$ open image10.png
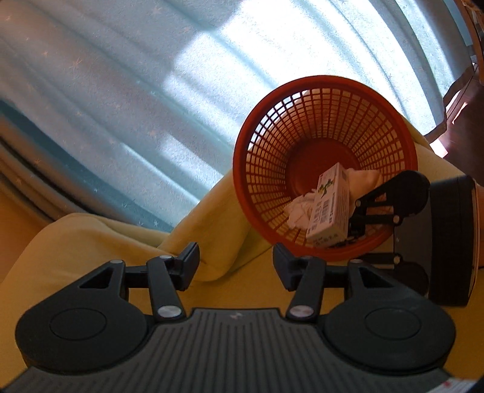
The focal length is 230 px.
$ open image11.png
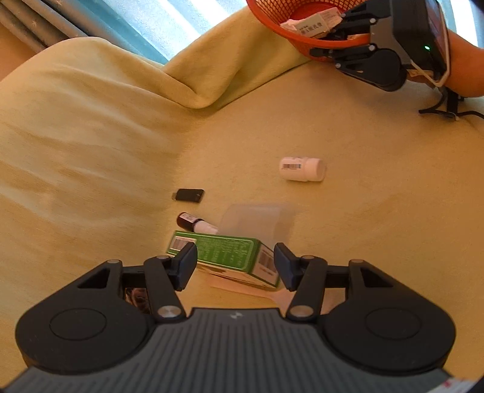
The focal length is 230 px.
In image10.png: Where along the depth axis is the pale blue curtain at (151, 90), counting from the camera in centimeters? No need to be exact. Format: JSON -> {"result_cm": 43}
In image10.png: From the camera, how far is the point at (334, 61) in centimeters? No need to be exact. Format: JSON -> {"result_cm": 46}
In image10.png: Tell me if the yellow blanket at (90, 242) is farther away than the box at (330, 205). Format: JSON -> {"result": true}
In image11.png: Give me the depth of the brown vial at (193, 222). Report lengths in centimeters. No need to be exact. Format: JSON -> {"result_cm": 29}
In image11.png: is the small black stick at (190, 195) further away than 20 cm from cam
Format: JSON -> {"result": true}
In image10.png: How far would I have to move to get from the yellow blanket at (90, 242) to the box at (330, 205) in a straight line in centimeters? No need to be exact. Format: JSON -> {"result_cm": 42}
